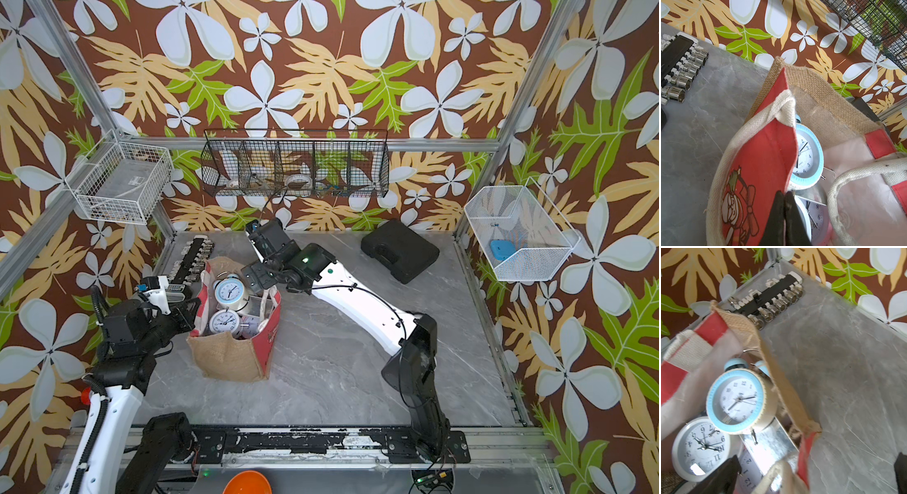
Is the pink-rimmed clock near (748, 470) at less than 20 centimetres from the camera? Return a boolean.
False

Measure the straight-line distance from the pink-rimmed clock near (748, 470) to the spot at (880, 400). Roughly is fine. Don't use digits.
Thirty-two centimetres

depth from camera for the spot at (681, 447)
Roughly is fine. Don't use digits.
Twenty-five centimetres

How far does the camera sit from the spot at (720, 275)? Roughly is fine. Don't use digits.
Fifty-five centimetres

